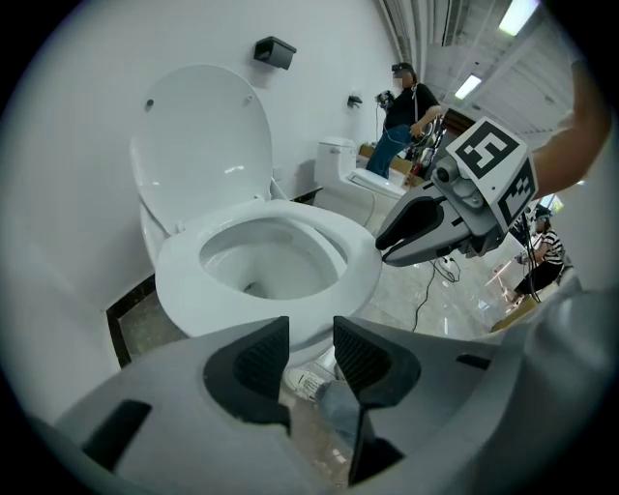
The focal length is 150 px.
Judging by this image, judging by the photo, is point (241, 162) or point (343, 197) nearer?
point (241, 162)

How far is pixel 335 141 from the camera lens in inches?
34.42

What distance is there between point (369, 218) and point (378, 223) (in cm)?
15.8

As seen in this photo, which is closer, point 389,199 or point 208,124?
point 208,124

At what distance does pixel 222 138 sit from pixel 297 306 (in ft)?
1.424

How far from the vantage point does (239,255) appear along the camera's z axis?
0.422m

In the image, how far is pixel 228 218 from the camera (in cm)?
34.1

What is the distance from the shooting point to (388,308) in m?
0.737

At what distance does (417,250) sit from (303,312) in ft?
0.400

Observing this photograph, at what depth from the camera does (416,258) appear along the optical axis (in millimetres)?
126

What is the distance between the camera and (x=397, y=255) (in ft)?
0.450

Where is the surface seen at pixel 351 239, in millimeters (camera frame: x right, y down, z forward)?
(61, -9, 200)

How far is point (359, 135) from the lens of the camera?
1697 millimetres

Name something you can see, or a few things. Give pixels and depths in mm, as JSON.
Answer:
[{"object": "lid", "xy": [203, 135], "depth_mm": 262}]

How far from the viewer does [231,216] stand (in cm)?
35.3

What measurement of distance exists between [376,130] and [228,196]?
2.937 meters

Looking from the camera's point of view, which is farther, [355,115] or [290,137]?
[355,115]

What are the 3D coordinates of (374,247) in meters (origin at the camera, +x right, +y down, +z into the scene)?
(0.087, 0.003, 0.181)
